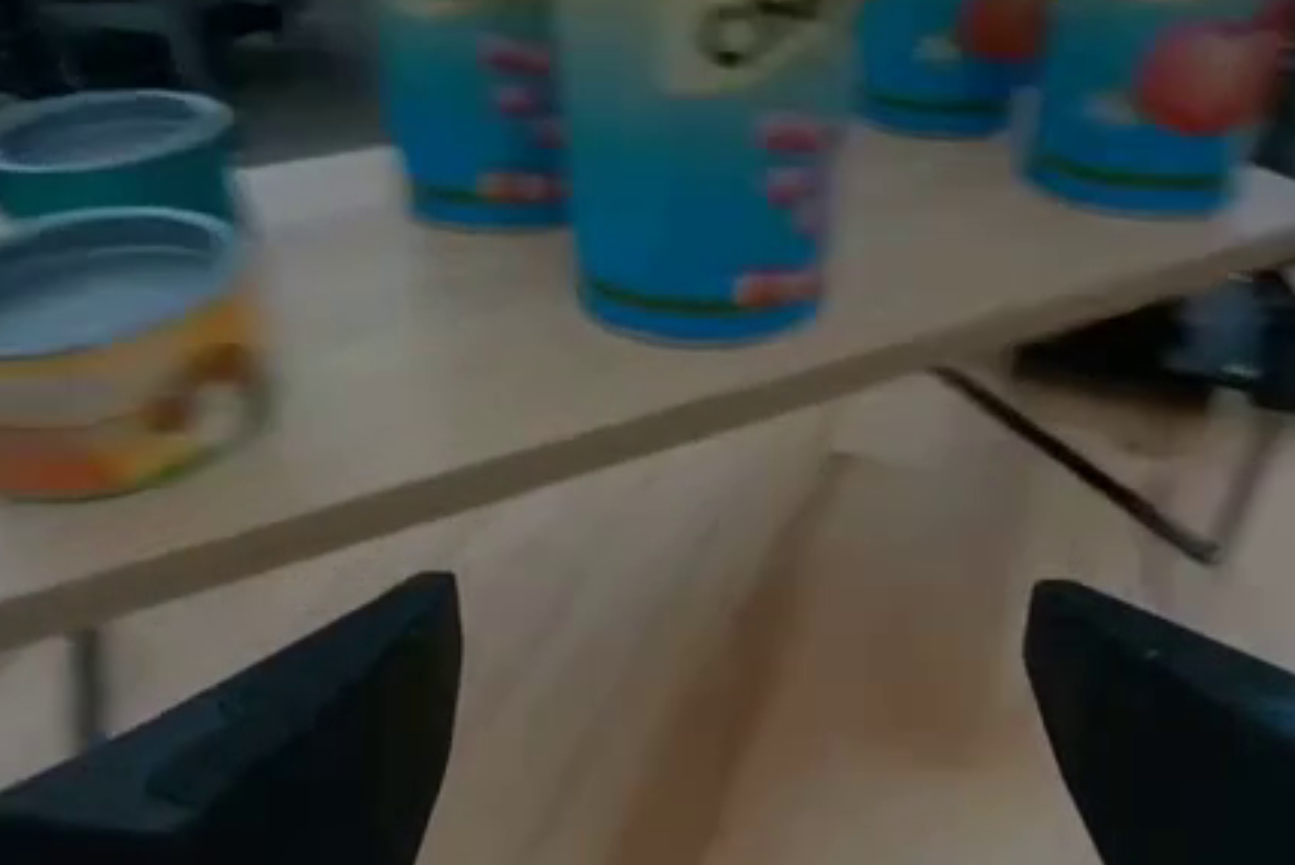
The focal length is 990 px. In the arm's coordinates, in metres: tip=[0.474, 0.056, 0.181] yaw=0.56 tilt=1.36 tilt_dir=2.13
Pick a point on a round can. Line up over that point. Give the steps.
Round can: pixel (80, 326)
Going straight down, the gripper lands: below the picture
Offset right in the picture ≈ -0.127 m
Offset up in the picture ≈ 0.091 m
Picture right, in the arm's axes = (cos(yaw), sin(yaw)) = (cos(0.56), sin(0.56)) = (0.847, 0.531)
Picture up, in the arm's axes = (-sin(yaw), cos(yaw)) = (-0.531, 0.847)
Move = offset right × picture right + offset up × picture up = -0.127 × (0.847, 0.531) + 0.091 × (-0.531, 0.847) = (-0.156, 0.010) m
New position = tip + move = (0.474, 0.056) + (-0.156, 0.010) = (0.318, 0.066) m
Length of the move = √((-0.156)² + 0.010²) = 0.156 m
Lined up before the move (within 0.02 m)? 0.156 ≥ 0.02, so no
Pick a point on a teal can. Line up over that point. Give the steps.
Teal can: pixel (95, 150)
Going straight down, the gripper lands: below the picture
Offset right in the picture ≈ -0.169 m
Offset up in the picture ≈ 0.186 m
Picture right, in the arm's axes = (cos(yaw), sin(yaw)) = (cos(0.56), sin(0.56)) = (0.847, 0.531)
Picture up, in the arm's axes = (-sin(yaw), cos(yaw)) = (-0.531, 0.847)
Move = offset right × picture right + offset up × picture up = -0.169 × (0.847, 0.531) + 0.186 × (-0.531, 0.847) = (-0.242, 0.068) m
New position = tip + move = (0.474, 0.056) + (-0.242, 0.068) = (0.232, 0.124) m
Length of the move = √((-0.242)² + 0.068²) = 0.251 m
Lined up before the move (within 0.02 m)? 0.251 ≥ 0.02, so no
